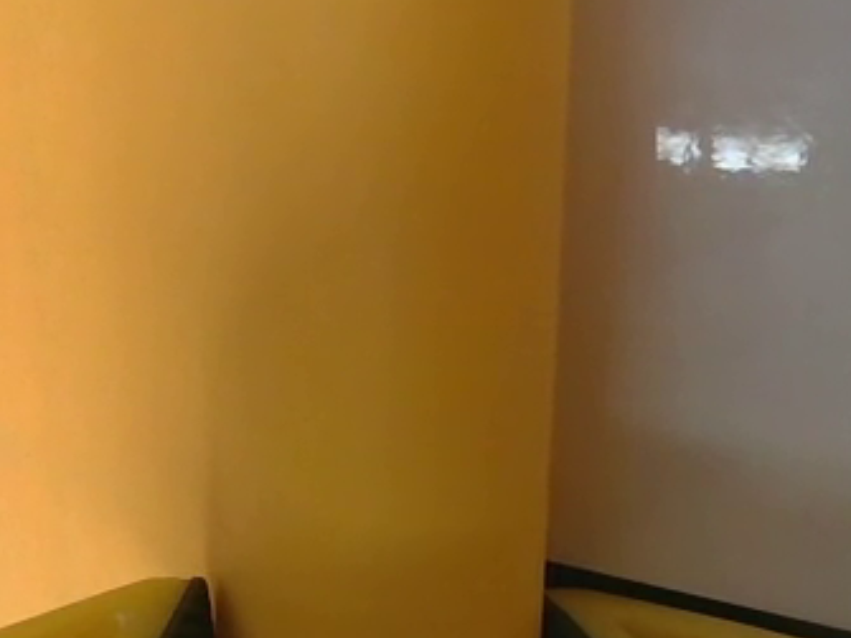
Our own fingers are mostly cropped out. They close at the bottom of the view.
Relative to the claw's center line in the wrist camera, how far up or down is the paper located at (232, 143)?
Up by 4.4cm
How far in front of the tool tip does the paper located at (232, 143) sit along the gripper's pointing direction, ignoring sideways offset?
1.0cm
The paper located at (232, 143), left of the hand or right of it?
Left
